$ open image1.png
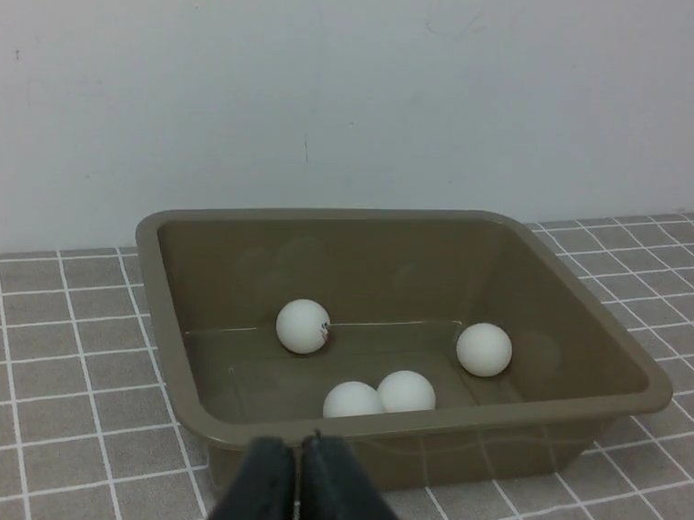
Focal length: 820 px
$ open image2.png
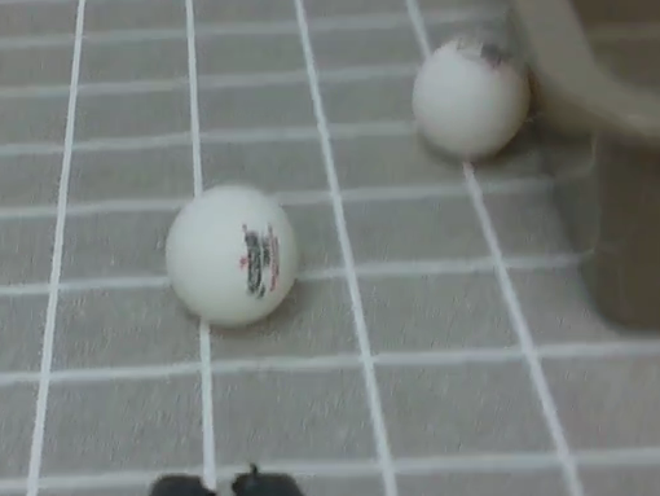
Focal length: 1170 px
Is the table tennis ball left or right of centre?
left
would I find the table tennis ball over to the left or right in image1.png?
right
